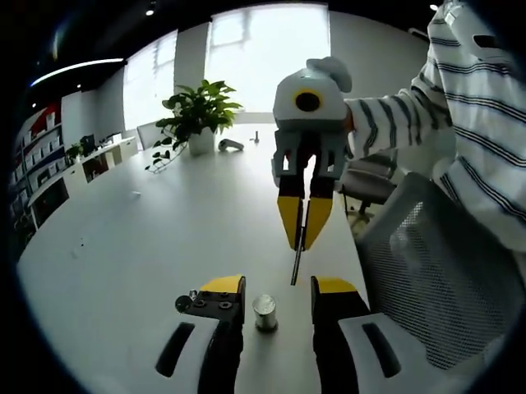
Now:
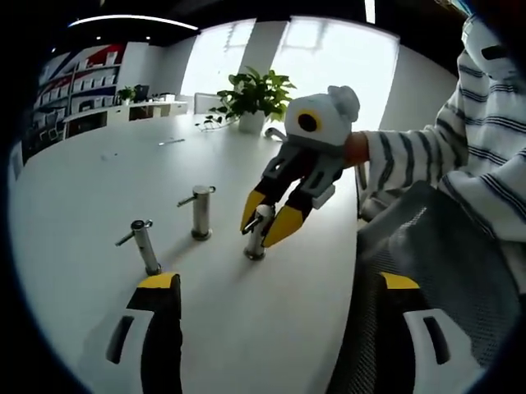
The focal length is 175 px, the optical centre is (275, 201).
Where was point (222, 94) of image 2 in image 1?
[161, 124]
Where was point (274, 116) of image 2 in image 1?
[222, 127]
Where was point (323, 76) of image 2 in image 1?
[259, 66]
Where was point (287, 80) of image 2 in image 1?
[223, 85]
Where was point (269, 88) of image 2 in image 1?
[207, 99]
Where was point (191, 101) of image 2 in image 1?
[137, 136]
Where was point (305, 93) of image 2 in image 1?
[245, 88]
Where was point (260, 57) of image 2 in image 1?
[191, 67]
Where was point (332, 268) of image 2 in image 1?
hidden
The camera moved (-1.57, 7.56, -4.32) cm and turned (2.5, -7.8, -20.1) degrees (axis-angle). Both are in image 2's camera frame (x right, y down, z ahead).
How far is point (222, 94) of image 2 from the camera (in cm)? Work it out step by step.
Match in image 1: (161, 124)
Lens distortion: too large to triangulate
Estimated depth ≈ 71.4 cm
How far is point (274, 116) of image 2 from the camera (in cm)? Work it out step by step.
Match in image 1: (222, 127)
Lens distortion: too large to triangulate
Estimated depth ≈ 86.1 cm
